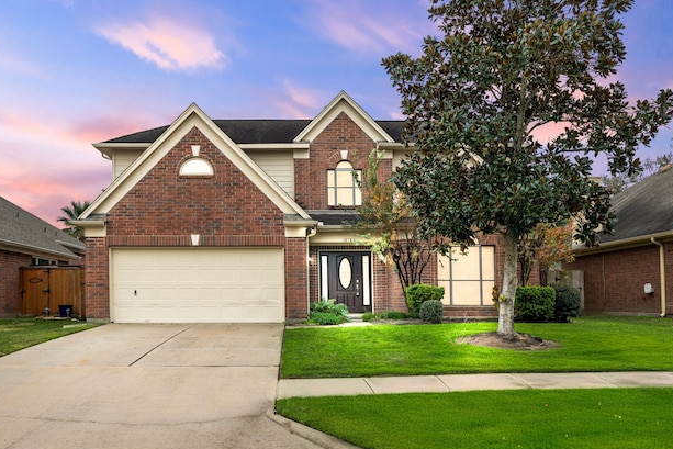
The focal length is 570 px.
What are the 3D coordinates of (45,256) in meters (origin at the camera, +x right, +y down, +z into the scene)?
(-13.71, 1.50, 26.79)

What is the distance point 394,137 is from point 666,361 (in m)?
12.8

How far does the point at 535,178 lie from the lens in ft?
37.2

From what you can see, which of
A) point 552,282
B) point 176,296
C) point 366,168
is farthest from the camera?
point 552,282

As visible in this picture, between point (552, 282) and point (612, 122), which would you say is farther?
point (552, 282)

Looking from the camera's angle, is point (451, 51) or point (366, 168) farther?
point (366, 168)

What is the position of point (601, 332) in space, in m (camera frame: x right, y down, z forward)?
(6.77, 2.75, 14.50)

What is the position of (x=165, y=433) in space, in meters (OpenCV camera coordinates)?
(-1.94, 2.36, 6.43)

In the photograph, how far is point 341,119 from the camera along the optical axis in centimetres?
2023

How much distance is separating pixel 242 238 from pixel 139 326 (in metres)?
3.73

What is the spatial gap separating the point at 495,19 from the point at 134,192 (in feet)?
35.8

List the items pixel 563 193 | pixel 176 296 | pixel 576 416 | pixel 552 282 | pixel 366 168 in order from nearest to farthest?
1. pixel 576 416
2. pixel 563 193
3. pixel 176 296
4. pixel 366 168
5. pixel 552 282

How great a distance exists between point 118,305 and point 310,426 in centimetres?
1188

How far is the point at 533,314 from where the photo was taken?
17259 millimetres

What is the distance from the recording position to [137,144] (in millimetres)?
20182

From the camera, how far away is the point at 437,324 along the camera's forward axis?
1635 centimetres

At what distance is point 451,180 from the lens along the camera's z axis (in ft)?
39.6

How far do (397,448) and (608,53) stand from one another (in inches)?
395

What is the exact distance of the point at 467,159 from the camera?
41.1 feet

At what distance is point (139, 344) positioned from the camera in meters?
12.6

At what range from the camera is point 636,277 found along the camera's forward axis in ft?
71.7

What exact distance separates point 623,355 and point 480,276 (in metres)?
8.19

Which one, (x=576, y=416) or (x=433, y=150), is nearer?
(x=576, y=416)
